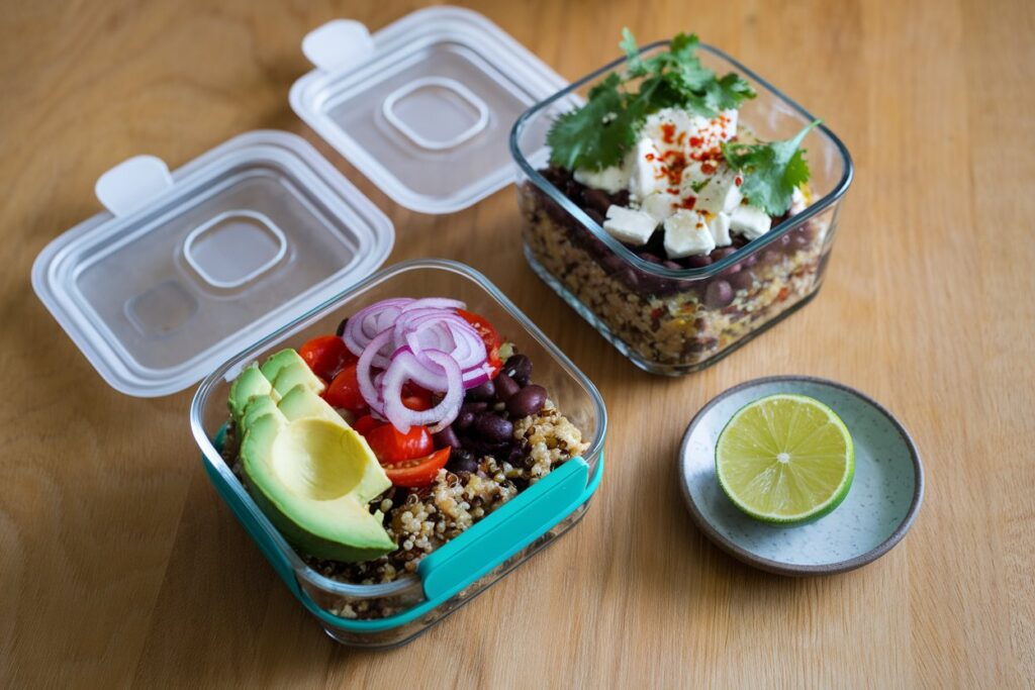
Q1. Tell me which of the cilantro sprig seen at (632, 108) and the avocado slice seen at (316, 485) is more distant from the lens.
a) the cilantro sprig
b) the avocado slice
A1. a) the cilantro sprig

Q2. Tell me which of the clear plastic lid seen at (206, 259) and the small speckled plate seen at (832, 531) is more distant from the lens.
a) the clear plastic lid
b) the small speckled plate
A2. a) the clear plastic lid

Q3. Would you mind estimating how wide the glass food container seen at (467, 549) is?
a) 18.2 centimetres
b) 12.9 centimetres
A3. b) 12.9 centimetres

